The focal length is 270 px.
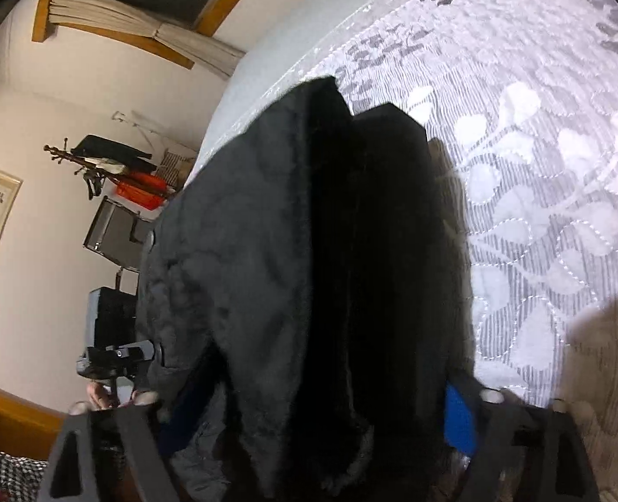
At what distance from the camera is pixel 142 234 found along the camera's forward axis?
1.674m

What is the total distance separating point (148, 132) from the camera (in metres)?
2.117

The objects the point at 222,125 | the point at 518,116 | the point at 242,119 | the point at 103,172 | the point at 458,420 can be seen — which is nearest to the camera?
the point at 458,420

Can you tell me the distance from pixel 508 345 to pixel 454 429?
0.117 ft

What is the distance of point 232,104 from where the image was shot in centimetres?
83.5

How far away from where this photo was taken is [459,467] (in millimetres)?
62

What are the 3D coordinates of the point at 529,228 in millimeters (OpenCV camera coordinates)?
(82, -10, 75)

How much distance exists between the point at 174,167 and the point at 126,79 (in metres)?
1.056

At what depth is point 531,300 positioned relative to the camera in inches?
2.69

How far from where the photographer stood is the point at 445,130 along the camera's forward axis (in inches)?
4.71

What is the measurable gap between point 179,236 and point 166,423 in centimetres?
10.0

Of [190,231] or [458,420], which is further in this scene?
[190,231]

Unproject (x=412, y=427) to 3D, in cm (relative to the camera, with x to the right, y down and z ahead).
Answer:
(3.8, 6.4, 7.7)

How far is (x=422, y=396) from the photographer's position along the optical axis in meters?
0.080

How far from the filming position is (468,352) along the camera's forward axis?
0.083m

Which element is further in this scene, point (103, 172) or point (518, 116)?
point (103, 172)

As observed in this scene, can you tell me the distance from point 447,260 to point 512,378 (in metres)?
0.053

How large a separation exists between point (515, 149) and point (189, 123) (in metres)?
2.799

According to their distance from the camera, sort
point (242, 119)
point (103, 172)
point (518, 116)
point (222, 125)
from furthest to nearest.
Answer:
1. point (103, 172)
2. point (222, 125)
3. point (242, 119)
4. point (518, 116)

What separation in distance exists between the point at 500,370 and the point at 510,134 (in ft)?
0.332

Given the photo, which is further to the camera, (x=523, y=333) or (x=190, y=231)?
(x=190, y=231)

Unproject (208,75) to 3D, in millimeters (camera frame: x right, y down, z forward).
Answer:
(-855, -1501, 1785)

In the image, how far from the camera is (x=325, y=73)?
30.8 centimetres
